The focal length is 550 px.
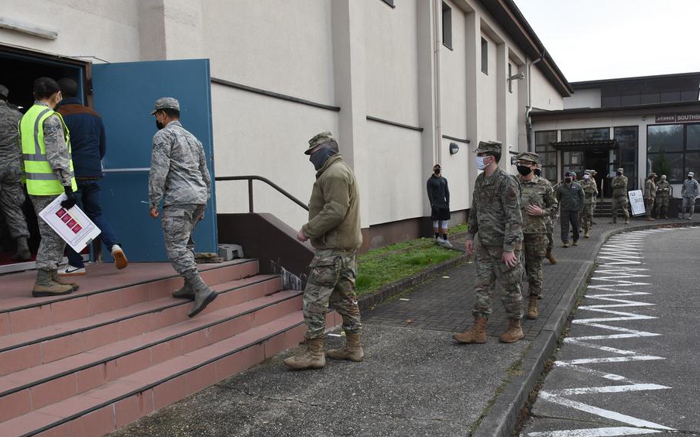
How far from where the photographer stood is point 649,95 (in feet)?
138

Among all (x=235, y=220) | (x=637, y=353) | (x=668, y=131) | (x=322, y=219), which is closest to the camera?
(x=322, y=219)

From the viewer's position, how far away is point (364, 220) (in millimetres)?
12046

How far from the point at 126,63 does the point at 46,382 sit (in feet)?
13.4

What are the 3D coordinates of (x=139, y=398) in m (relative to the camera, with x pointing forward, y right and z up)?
(3.98, -1.52, -1.30)

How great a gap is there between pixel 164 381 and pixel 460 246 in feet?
34.7

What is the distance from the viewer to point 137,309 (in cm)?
505

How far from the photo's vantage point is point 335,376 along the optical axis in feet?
15.7

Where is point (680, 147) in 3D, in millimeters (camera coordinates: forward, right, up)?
(25233, 15127, 3245)

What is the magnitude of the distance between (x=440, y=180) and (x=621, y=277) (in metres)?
4.36

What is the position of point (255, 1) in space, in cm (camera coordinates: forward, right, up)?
(916, -158, 361)

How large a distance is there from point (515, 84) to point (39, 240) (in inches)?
918

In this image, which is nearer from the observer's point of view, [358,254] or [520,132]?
[358,254]

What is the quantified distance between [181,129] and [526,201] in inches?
181

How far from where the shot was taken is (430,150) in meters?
15.5

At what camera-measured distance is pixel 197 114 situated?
6582mm

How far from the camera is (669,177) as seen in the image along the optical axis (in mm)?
25341

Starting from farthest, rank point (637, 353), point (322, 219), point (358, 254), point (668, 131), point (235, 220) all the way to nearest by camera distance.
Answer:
point (668, 131), point (358, 254), point (235, 220), point (637, 353), point (322, 219)

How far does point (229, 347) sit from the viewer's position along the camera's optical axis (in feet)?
16.6

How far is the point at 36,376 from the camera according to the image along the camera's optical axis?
3820mm

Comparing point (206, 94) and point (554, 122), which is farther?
point (554, 122)

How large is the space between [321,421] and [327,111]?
8314mm

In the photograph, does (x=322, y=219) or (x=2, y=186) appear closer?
(x=322, y=219)
